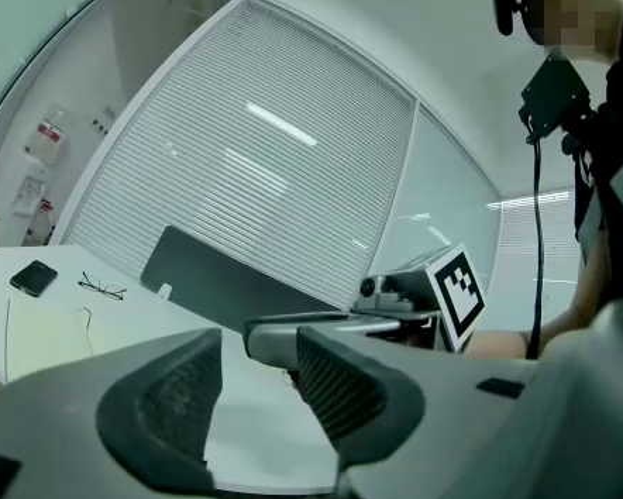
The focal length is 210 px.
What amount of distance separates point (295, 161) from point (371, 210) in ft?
1.431

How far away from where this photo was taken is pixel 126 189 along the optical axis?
57.9 cm

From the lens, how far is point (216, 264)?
0.697 metres

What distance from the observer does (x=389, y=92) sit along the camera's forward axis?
110.7 centimetres

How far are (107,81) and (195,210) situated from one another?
6.635 feet

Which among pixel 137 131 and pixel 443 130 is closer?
pixel 137 131

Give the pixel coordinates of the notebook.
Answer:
(42,336)

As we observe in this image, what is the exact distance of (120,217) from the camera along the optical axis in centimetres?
57.8

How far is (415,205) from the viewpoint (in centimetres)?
116.6

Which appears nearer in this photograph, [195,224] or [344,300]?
[195,224]

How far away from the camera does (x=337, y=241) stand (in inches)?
37.63

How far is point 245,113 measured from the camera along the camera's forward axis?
2.486 feet

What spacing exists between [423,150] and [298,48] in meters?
0.941

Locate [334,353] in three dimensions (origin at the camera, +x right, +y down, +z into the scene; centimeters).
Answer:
(1.1, 4.4, 8.9)

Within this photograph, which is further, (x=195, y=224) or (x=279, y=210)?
(x=279, y=210)

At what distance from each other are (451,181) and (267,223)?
129.2 centimetres

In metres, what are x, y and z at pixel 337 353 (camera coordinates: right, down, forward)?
(0.012, 0.044, 0.089)

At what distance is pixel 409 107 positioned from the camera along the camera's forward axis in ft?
3.861
